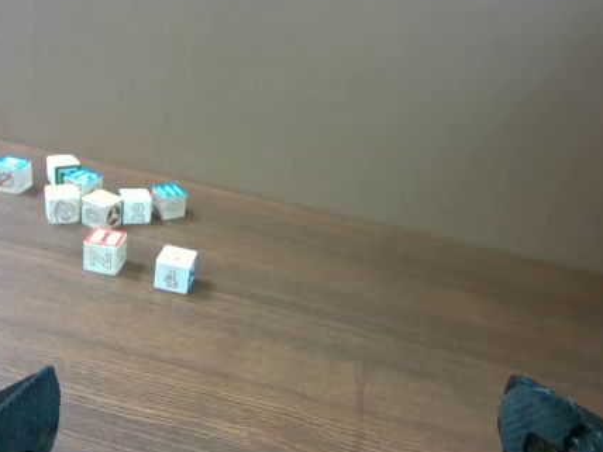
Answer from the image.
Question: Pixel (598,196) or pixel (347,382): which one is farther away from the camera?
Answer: The more distant is pixel (598,196).

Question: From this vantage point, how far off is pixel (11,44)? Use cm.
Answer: About 56 cm.

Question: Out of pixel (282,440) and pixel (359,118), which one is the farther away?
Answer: Pixel (359,118) sits farther back.

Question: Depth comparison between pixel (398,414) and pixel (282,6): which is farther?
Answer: Probably pixel (282,6).

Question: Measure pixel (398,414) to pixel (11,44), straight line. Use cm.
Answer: They're about 62 cm apart.

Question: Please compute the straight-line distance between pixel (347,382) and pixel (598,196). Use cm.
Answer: It comes to 47 cm.

